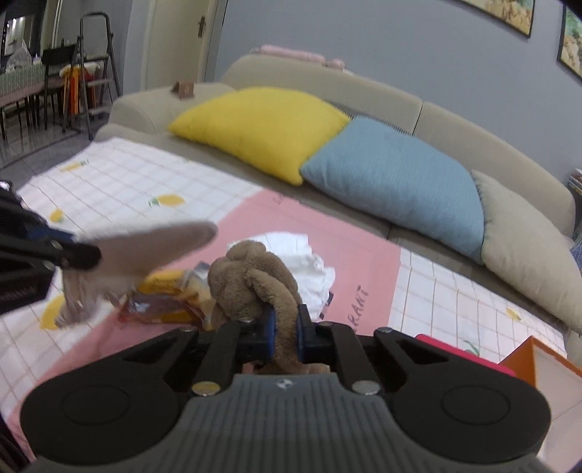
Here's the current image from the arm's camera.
How much distance separates the camera from the spot at x=470, y=249?
470 millimetres

Depth of the spot at x=457, y=119 from the viewer?
929 millimetres

If I'm looking through this camera, how far away is the spot at x=95, y=356?
212 millimetres

If you measured from the camera, how much farther would the spot at x=393, y=46 be than the spot at x=239, y=325?
885 millimetres

Does the camera see the spot at x=313, y=192 at a greater distance than the spot at x=395, y=23? Reply YES or NO.
NO

I'd like to know the distance between the spot at x=470, y=249 and the spot at x=239, y=325.
542 millimetres

Measure the straight-line distance from the spot at x=395, y=23 to the spot at x=393, y=46.
134 millimetres

